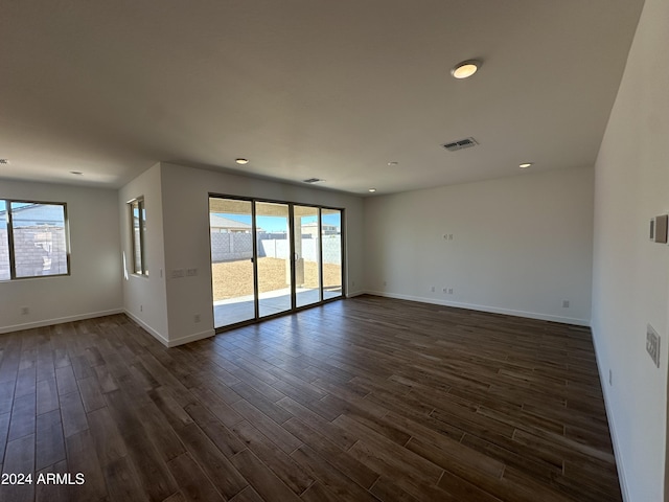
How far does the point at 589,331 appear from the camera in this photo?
4109 millimetres

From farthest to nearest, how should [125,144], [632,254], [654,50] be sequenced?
1. [125,144]
2. [632,254]
3. [654,50]

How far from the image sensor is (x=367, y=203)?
7207 mm

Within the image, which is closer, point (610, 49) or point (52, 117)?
point (610, 49)

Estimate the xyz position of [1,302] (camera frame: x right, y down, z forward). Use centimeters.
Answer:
(-563, 87, 451)

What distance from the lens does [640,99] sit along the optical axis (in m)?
1.44

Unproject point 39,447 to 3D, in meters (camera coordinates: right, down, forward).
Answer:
(-2.19, 1.45, 1.97)

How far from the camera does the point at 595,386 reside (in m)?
2.60

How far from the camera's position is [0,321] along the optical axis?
178 inches

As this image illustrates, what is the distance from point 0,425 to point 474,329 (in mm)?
5429

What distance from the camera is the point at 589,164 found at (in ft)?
13.7

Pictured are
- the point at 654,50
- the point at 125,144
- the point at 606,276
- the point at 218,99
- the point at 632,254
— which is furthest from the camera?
the point at 125,144

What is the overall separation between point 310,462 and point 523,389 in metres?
2.13

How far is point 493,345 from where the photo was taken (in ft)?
11.9

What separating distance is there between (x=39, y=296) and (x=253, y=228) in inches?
161

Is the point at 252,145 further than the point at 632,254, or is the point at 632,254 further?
the point at 252,145

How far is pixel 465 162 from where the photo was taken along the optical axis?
398cm

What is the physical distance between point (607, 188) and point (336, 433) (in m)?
3.43

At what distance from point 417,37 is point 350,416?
2718 millimetres

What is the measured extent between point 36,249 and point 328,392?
6.00m

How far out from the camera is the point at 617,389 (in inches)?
73.1

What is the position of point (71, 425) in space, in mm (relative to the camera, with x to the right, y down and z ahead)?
(-2176, 1440, 2207)

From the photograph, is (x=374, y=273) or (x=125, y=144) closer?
(x=125, y=144)
